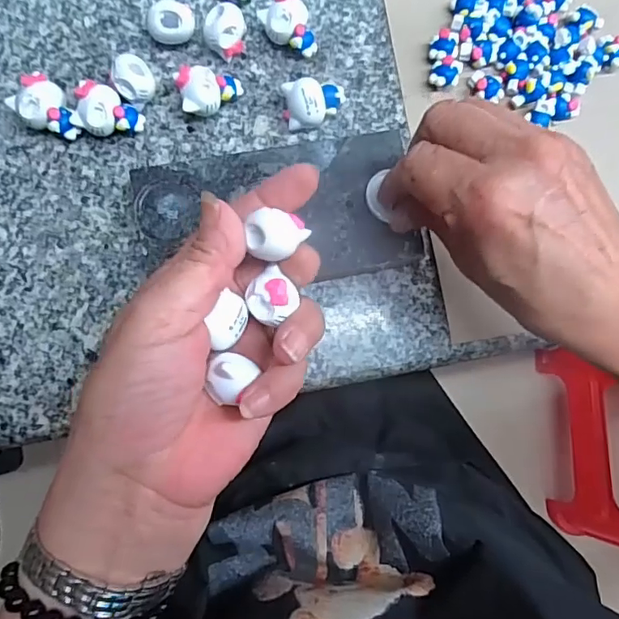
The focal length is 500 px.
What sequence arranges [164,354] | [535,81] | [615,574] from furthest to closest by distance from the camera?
[615,574] > [535,81] > [164,354]

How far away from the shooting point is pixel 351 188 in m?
0.275

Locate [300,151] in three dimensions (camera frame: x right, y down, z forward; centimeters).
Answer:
(-0.5, -8.6, 27.5)

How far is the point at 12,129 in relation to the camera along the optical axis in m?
0.282

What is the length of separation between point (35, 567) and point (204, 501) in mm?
67

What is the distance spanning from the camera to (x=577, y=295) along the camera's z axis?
0.197 meters

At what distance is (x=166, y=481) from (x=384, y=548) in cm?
14.3

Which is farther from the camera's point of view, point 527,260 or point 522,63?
point 522,63

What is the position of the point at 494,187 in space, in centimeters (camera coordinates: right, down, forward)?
(6.8, -4.5, 18.3)

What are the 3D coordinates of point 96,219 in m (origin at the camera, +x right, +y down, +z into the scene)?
(-0.117, -0.050, 0.280)

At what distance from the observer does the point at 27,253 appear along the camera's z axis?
10.79 inches

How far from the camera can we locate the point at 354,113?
301mm

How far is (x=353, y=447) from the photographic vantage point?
342 millimetres

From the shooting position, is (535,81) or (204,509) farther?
(535,81)

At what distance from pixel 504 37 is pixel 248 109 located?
16.0cm

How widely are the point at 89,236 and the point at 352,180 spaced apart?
14.7 cm

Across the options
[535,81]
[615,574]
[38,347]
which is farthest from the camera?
[615,574]

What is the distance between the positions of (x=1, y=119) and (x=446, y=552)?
0.330m

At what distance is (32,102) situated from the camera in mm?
265

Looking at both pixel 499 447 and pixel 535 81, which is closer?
pixel 535 81

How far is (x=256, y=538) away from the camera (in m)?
0.285

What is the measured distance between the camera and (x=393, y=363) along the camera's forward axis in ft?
0.940
